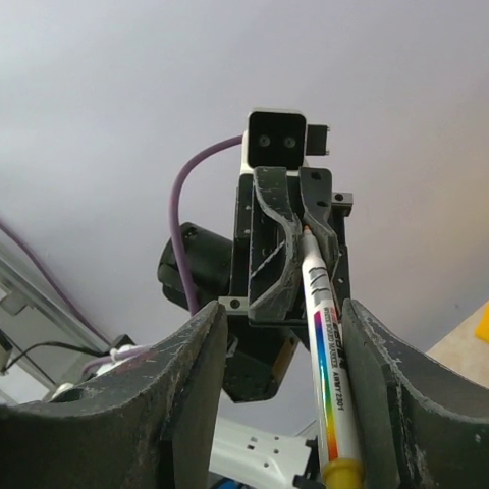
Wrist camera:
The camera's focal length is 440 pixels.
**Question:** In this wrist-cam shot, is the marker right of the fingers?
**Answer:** Yes

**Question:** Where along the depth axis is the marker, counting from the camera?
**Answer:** 11.5 centimetres

